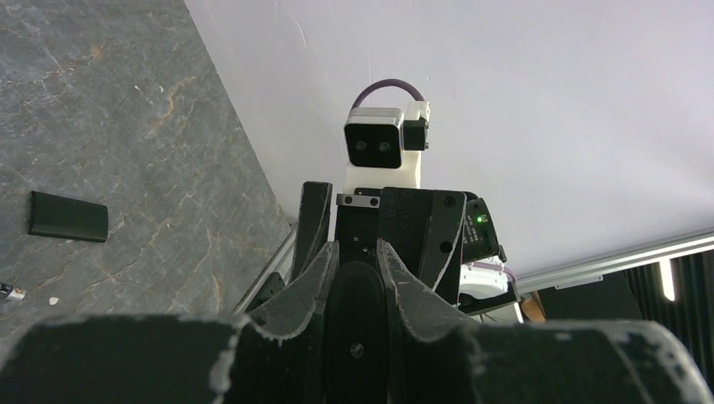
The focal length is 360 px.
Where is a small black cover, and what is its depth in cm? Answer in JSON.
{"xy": [66, 218], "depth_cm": 32.8}
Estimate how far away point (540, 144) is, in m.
0.724
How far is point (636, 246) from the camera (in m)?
0.782
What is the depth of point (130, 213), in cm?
40.2
